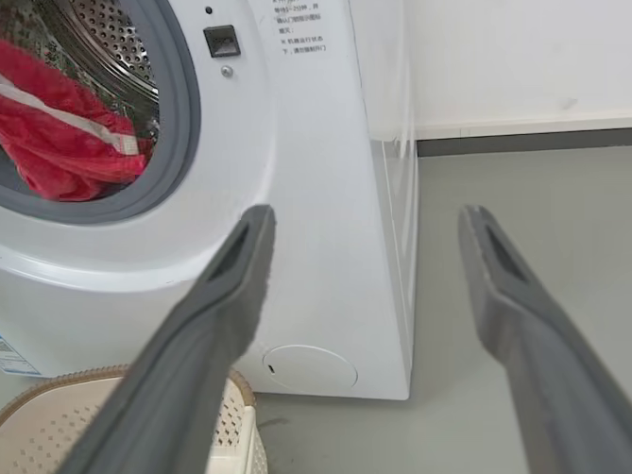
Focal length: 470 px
Operator: hey which is further back, the spot at pixel x=60, y=135 or the spot at pixel x=555, y=228
Robot: The spot at pixel x=555, y=228.
Operator: hey which is further back, the spot at pixel x=438, y=37 or the spot at pixel x=193, y=468
Robot: The spot at pixel x=438, y=37.
Operator: hey which is further back, the spot at pixel x=128, y=270 or the spot at pixel x=537, y=361
Robot: The spot at pixel x=128, y=270.
